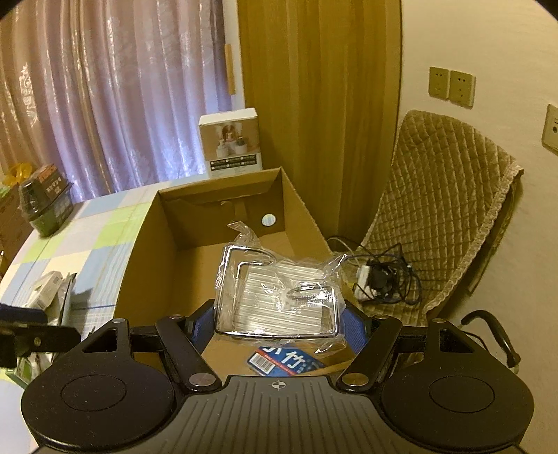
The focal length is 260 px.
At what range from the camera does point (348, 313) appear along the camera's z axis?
112 mm

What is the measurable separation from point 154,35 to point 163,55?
0.148 meters

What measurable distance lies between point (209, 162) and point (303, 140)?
1.033 ft

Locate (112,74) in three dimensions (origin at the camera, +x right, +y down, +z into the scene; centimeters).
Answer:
(-94.0, -95.2, 104.0)

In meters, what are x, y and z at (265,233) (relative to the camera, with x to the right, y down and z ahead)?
(-0.022, -0.017, 0.483)

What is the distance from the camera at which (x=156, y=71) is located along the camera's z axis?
3.694 ft

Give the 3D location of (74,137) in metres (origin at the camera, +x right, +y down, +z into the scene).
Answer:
(-1.228, -0.630, 1.130)

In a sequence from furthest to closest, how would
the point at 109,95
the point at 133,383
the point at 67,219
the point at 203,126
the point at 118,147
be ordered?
the point at 118,147 → the point at 109,95 → the point at 67,219 → the point at 203,126 → the point at 133,383

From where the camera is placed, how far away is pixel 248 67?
1.893 ft

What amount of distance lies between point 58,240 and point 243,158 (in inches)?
21.80

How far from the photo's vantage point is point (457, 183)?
499mm

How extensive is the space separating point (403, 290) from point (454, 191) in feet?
1.131

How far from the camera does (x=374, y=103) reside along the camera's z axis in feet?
2.302

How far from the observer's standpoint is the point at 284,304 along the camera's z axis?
13.3 centimetres

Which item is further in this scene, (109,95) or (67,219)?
(109,95)

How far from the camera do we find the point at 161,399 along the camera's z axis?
46 millimetres

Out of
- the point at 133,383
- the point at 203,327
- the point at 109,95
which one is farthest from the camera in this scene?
the point at 109,95

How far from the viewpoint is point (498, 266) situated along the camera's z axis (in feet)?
1.522

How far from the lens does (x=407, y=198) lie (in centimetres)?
69.8

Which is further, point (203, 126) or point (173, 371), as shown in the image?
point (203, 126)

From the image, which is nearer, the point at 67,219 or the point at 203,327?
the point at 203,327

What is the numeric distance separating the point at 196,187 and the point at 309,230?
20.4 cm

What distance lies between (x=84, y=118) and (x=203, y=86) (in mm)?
753
